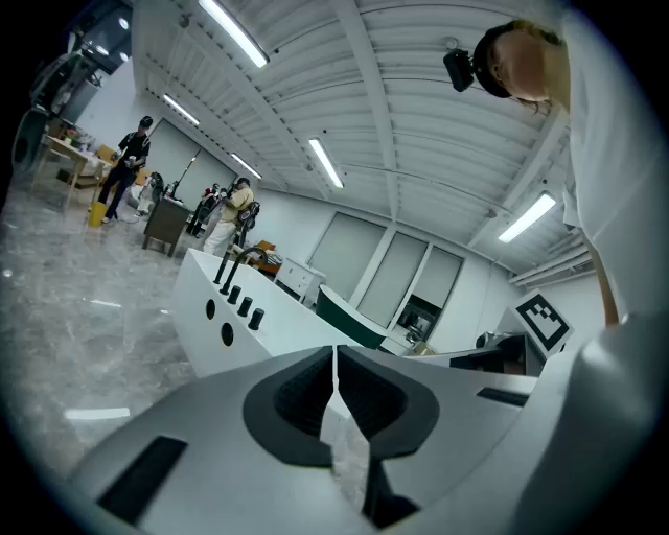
Q1. i need the depth for the tub at (x=260, y=330)
A1. approximately 0.62 m

Q2. For the log: distance between the spot at (x=280, y=201) and the spot at (x=210, y=333)?
A2. approximately 5.47 m

Q3. Tell which is farther away: the spot at (x=430, y=316) or the spot at (x=314, y=130).
A3. the spot at (x=430, y=316)

